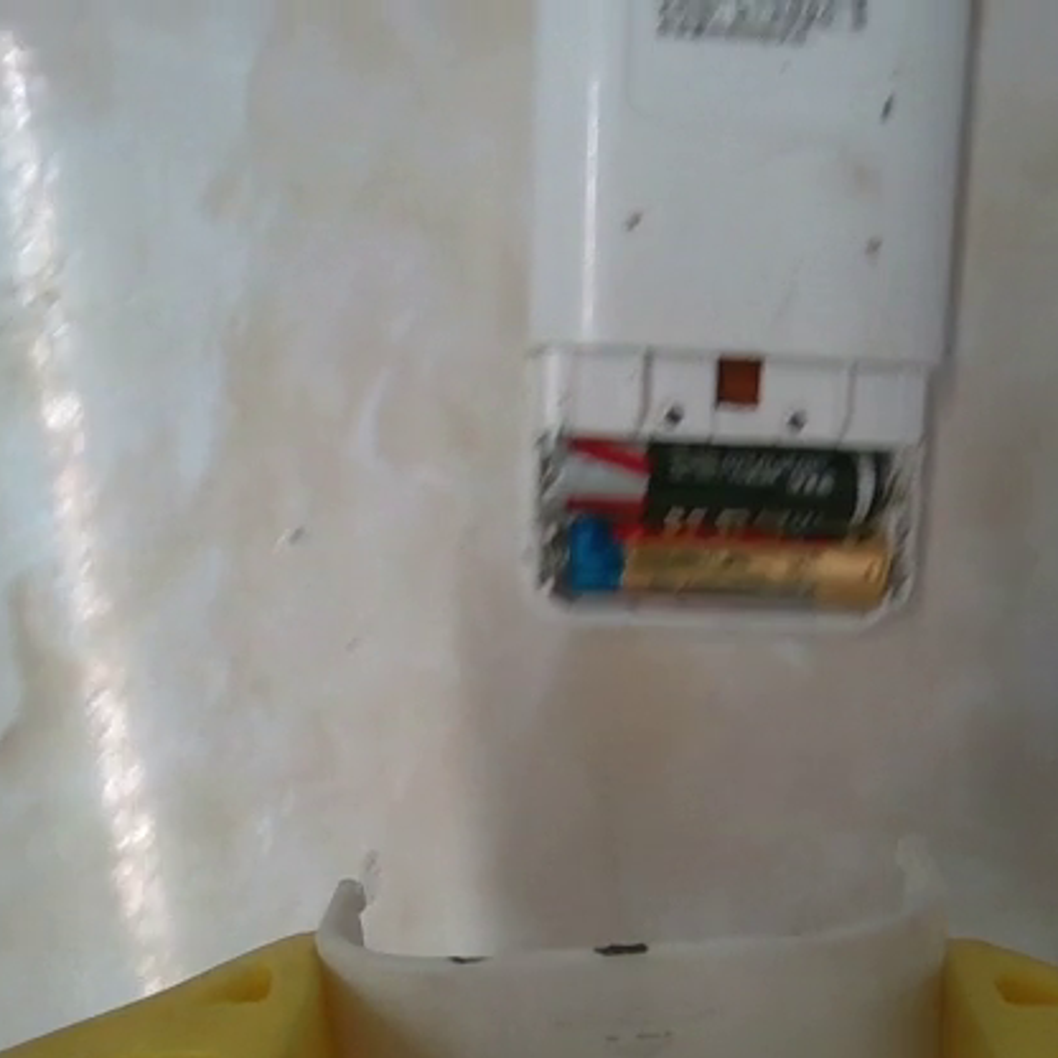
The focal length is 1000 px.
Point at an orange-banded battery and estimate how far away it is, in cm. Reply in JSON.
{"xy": [845, 573], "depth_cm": 13.3}
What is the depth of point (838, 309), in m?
0.12
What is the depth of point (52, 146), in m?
0.13
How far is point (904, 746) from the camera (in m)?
0.15
